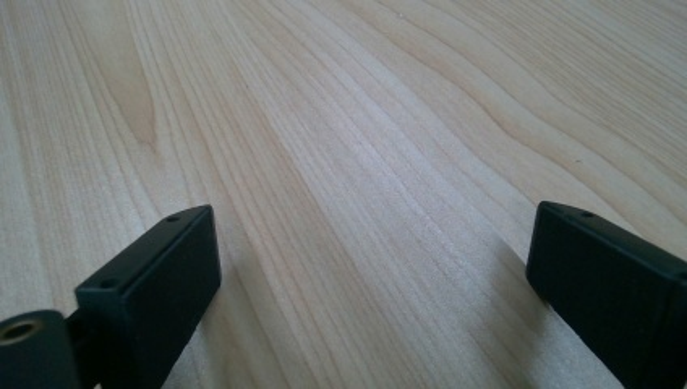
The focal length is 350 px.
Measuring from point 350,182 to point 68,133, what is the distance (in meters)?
0.10

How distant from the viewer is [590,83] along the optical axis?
13.3cm

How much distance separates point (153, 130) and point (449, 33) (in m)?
0.12

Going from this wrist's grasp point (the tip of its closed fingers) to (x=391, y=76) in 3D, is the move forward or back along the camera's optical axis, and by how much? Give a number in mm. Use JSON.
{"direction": "forward", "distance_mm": 22}

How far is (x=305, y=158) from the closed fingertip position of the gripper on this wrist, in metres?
0.03

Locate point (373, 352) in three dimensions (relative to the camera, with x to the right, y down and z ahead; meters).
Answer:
(0.008, 0.040, 0.090)

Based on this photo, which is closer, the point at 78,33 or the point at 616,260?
the point at 616,260

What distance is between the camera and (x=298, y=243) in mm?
103

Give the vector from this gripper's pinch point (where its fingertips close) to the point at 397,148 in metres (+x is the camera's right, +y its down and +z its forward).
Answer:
(0.010, -0.022, 0.007)

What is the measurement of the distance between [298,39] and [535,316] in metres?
0.13

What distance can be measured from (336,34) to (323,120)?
46 mm

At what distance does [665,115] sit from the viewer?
12.6cm

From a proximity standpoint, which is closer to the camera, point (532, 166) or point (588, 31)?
point (532, 166)

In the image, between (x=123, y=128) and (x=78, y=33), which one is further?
(x=78, y=33)

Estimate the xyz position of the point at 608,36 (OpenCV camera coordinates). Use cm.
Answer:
(11.1, -6.6, 14.6)

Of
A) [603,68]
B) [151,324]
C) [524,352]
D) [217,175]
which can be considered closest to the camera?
[151,324]

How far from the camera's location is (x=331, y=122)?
124 mm

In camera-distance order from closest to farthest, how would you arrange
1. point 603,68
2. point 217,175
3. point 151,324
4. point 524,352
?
point 151,324 < point 524,352 < point 217,175 < point 603,68

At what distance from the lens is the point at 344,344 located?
9.0 cm

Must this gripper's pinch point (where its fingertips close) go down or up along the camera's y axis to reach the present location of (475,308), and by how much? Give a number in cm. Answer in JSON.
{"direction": "down", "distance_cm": 2.4}

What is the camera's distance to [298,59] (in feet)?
0.45

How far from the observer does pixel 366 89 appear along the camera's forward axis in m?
0.13

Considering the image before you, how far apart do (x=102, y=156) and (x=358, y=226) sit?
8.8 centimetres

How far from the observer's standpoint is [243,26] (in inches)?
5.82

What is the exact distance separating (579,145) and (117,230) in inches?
5.97

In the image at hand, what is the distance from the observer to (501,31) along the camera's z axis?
0.482 feet

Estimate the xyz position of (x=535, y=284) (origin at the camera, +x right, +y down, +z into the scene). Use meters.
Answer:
(0.051, 0.024, 0.093)
